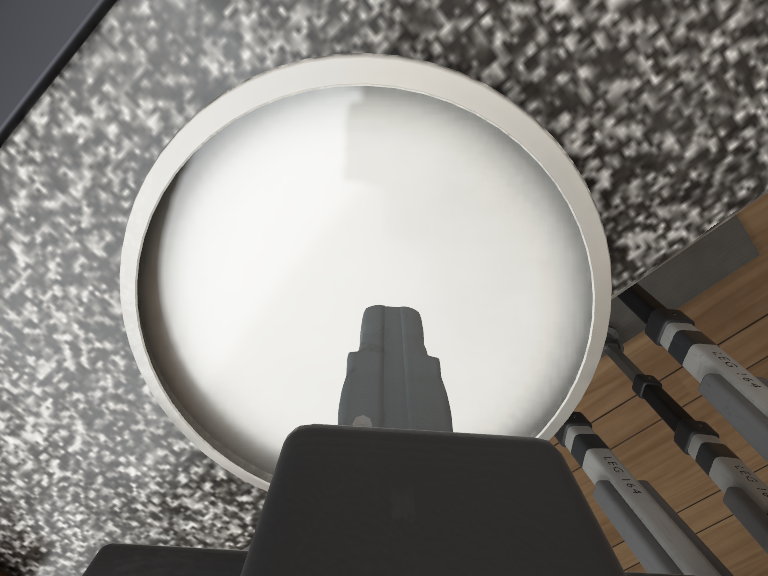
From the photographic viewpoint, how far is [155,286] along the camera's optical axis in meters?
0.243

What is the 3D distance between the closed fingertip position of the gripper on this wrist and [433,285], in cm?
7.8

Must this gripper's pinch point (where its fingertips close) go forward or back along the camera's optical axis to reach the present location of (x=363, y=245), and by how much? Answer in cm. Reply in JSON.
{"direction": "forward", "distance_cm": 6.4}

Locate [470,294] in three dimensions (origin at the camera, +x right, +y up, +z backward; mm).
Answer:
(48, -4, -241)

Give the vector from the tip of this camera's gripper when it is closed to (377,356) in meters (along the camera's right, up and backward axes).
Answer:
(-0.005, -0.005, 0.042)

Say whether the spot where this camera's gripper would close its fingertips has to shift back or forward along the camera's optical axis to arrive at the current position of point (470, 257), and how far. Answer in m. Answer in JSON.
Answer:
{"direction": "forward", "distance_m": 0.066}

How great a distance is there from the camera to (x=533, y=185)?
22.0 centimetres

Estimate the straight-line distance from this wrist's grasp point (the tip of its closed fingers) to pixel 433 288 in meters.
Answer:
0.078

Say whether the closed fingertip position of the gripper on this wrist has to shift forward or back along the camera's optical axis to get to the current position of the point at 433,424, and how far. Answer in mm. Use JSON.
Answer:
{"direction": "back", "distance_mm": 68}

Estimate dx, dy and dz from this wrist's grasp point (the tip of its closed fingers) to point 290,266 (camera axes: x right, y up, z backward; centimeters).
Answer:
(-5.4, 2.6, -6.9)

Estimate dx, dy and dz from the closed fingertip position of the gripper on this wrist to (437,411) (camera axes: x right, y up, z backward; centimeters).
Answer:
(1.0, -1.5, 6.4)

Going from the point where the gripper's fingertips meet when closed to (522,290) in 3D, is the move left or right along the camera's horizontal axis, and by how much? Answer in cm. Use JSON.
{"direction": "right", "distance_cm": 7.4}

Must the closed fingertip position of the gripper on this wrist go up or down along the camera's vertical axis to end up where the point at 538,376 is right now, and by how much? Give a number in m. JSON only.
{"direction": "down", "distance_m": 0.038}

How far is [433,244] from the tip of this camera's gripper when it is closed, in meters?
0.078

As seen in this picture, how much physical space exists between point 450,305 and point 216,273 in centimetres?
13.1

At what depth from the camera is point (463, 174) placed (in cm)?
21.9

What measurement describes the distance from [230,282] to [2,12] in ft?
0.512

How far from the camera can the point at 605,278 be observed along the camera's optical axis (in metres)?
0.220

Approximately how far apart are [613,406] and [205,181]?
1.474m

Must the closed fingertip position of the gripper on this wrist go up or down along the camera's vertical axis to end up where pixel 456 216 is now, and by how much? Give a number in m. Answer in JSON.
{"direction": "up", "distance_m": 0.052}
